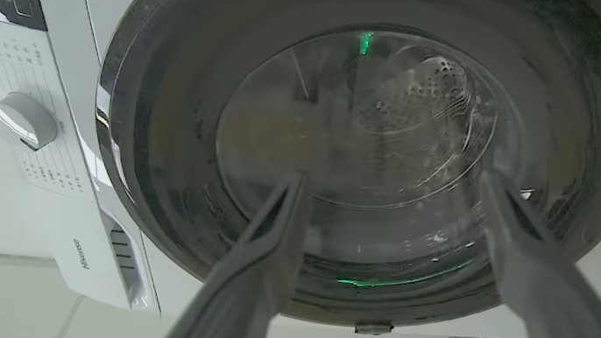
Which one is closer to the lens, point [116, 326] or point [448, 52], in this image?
point [448, 52]
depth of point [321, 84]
~42.2 cm
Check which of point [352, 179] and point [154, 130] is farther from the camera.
point [352, 179]
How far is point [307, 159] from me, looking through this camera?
~48.9 cm
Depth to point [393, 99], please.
~43.5 cm
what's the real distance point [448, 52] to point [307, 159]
~20.9 cm
